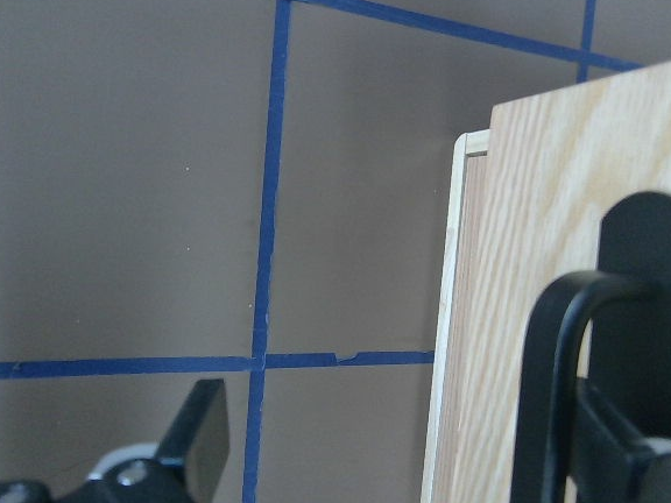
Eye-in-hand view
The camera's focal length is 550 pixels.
- lens-to-handle at (x=551, y=401) distance: 13.4 centimeters
- farthest of the point at (x=488, y=63) and the point at (x=6, y=160): the point at (x=488, y=63)
- the handle at (x=551, y=401) → the point at (x=488, y=63) length: 31.4 centimeters
- distance from camera to the point at (x=502, y=55): 39.3 centimeters
- camera range to the point at (x=210, y=473): 12.8 centimeters
- the point at (x=288, y=448) camera depth: 37.3 centimeters
